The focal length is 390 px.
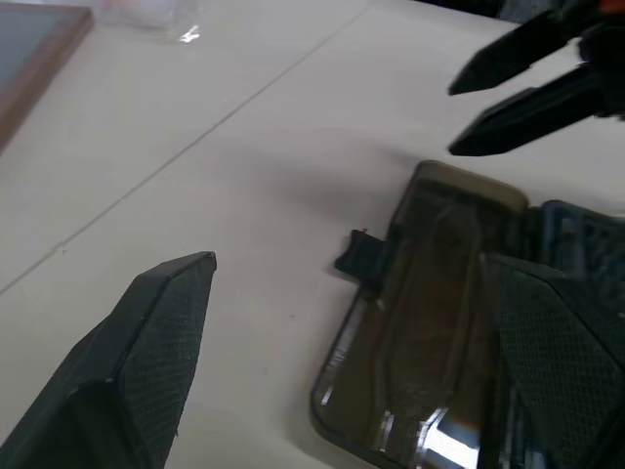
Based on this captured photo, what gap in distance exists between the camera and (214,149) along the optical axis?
29.4 centimetres

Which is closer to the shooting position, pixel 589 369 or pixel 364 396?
pixel 589 369

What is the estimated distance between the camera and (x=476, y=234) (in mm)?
243

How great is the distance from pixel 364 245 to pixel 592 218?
160 millimetres

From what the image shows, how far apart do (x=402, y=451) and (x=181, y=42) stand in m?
0.45

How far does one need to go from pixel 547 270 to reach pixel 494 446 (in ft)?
0.39

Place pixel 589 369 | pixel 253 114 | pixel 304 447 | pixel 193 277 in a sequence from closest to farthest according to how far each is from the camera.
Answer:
1. pixel 589 369
2. pixel 193 277
3. pixel 304 447
4. pixel 253 114

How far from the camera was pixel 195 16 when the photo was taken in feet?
1.56

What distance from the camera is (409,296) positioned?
207 mm

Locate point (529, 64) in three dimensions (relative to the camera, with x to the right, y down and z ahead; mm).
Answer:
(133, -104, 232)

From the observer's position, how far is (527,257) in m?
0.24

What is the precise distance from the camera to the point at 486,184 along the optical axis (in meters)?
0.28

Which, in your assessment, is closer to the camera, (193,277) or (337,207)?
(193,277)

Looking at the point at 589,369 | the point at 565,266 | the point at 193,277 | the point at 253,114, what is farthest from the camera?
the point at 253,114

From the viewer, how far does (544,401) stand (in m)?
0.07

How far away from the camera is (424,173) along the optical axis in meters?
0.28

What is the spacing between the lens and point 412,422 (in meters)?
0.17

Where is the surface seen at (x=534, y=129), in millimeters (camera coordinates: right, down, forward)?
(108, -52, 185)

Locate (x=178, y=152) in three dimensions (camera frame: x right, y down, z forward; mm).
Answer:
(-100, -62, 288)

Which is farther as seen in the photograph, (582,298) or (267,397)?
(267,397)

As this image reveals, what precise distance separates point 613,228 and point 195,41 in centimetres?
43.6

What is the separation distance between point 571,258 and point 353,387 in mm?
160

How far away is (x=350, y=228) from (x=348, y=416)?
0.378 feet
